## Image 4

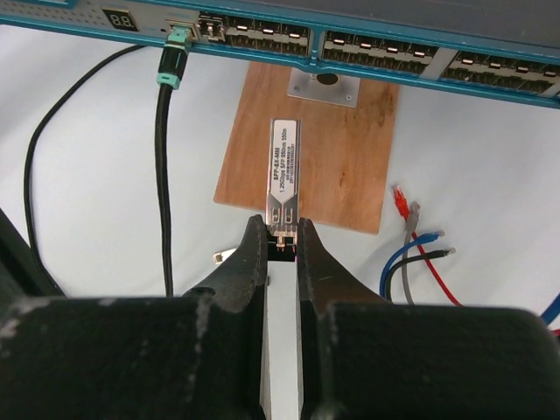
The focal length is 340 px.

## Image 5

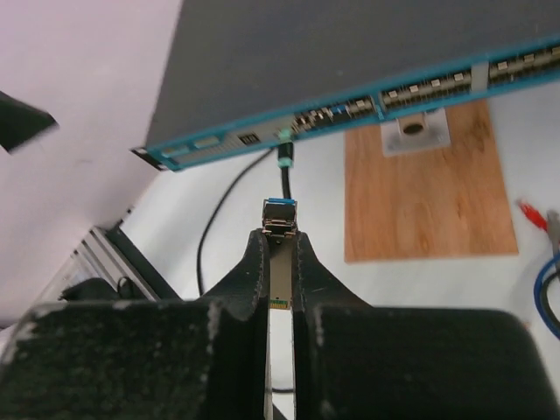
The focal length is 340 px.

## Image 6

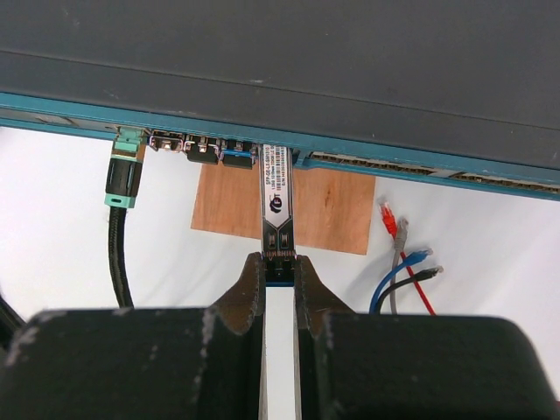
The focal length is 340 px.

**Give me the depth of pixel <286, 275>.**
The camera is 13.3 cm from pixel <286, 275>.

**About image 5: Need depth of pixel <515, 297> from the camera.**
That's 40.7 cm.

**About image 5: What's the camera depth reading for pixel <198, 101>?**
Roughly 31.7 cm from the viewpoint.

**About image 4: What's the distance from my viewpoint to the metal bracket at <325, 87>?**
I'd say 47.5 cm.

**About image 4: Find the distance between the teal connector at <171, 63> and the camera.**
The teal connector at <171, 63> sits about 17.9 cm away.

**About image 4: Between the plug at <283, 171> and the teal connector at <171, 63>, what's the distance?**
Just about 9.4 cm.

